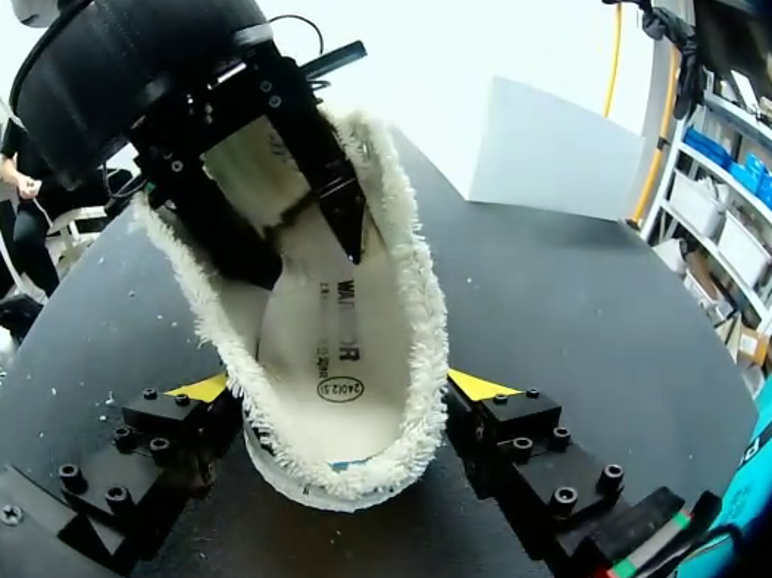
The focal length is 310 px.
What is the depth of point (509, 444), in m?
0.062
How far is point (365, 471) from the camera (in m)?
0.074
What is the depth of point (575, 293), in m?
0.196
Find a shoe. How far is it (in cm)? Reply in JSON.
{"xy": [334, 355], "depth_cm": 12.3}
